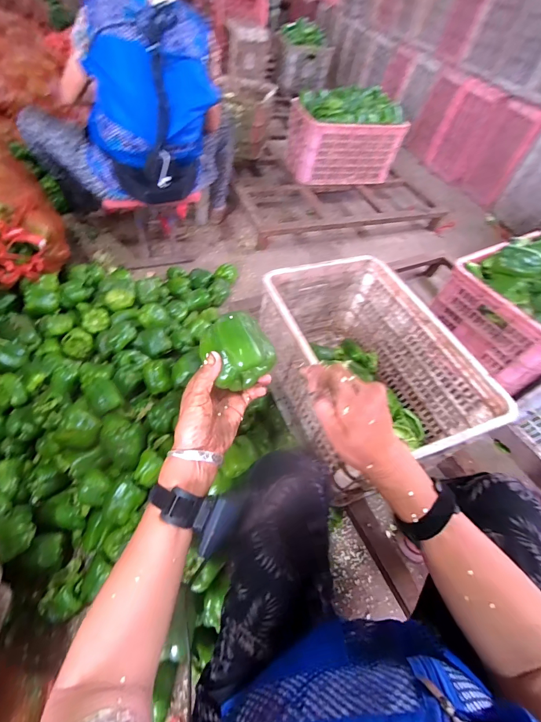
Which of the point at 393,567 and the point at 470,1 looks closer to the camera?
the point at 393,567

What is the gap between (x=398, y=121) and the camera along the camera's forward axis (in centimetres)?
140.2

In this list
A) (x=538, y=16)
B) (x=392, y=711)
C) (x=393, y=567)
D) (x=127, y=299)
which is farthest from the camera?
(x=538, y=16)

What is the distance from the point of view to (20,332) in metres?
0.933

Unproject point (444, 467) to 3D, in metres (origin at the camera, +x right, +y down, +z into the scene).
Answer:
(0.454, 0.278, 0.927)

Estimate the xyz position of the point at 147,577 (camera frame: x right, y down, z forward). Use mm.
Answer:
(-121, 209, 325)

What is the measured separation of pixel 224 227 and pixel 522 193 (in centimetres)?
126.2

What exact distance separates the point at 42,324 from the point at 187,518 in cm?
92.9

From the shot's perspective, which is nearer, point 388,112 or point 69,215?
point 69,215

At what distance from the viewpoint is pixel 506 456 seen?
98.9 centimetres

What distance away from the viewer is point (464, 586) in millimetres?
354

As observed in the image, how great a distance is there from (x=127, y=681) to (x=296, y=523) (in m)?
0.211

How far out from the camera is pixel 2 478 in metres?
0.756

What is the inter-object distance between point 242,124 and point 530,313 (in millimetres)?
1571

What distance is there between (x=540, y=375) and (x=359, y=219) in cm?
99.5

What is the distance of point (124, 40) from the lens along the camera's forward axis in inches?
31.12

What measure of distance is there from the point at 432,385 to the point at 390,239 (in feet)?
3.245

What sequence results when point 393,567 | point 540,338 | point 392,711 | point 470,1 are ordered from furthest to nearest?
point 470,1
point 540,338
point 393,567
point 392,711

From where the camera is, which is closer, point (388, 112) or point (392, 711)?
point (392, 711)

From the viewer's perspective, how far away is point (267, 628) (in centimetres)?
38.5

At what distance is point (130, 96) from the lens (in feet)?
2.851

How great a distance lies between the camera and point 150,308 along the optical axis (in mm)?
1004

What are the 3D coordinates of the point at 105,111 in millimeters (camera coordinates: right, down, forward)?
(-481, -725, 896)
